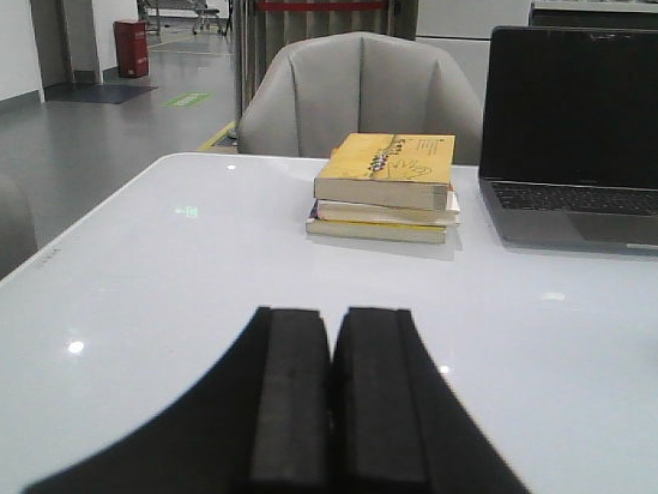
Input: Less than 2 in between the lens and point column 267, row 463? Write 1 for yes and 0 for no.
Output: 0
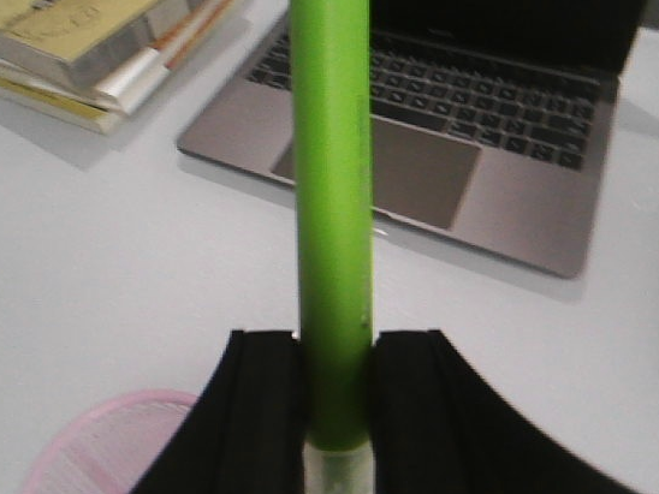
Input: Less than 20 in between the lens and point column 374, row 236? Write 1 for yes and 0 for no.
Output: 1
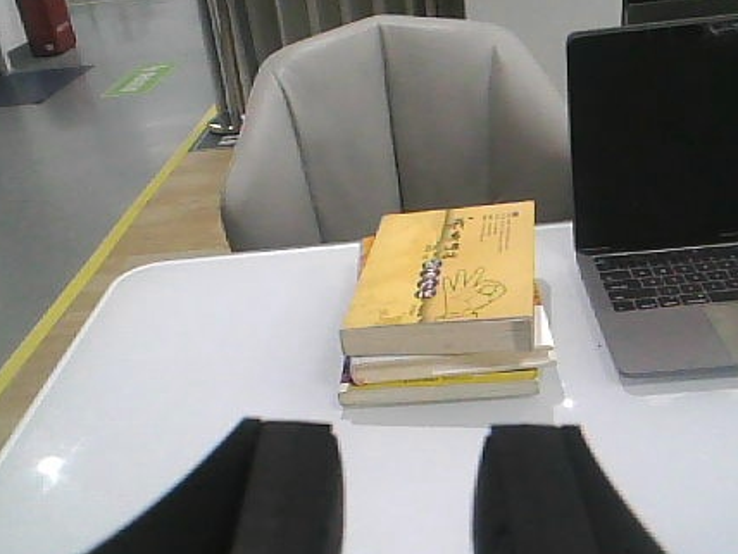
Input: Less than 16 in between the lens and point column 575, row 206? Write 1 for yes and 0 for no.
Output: 0
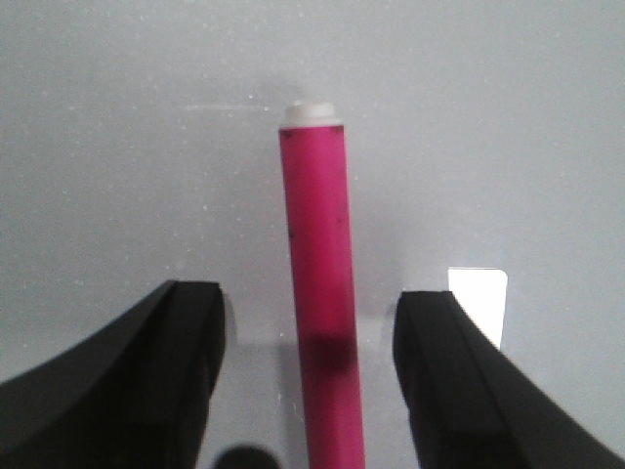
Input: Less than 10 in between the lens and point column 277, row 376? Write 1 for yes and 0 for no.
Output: 1
